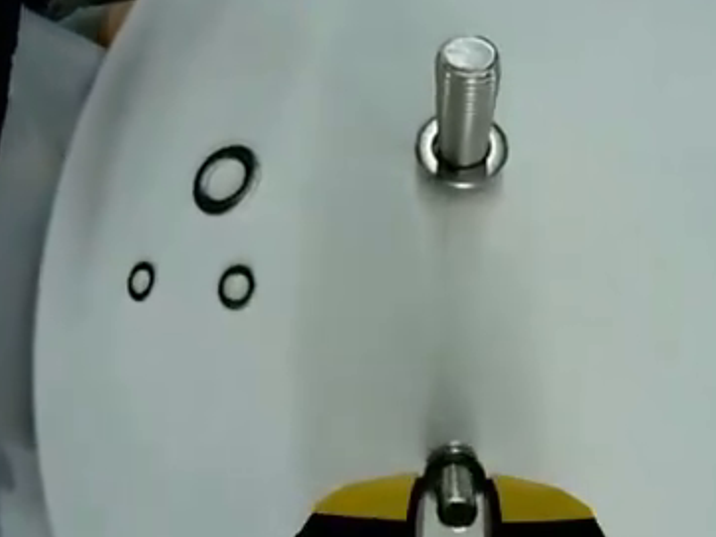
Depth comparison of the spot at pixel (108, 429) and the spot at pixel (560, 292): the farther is the spot at pixel (108, 429).
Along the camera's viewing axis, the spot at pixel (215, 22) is 23 centimeters out.
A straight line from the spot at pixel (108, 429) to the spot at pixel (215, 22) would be 24 centimeters long.
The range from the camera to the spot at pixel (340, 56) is 20 centimeters.
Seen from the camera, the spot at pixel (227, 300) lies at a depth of 17 centimeters.
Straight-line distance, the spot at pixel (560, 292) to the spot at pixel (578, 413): 5 centimeters.
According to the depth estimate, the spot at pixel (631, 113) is 16 centimeters from the camera.
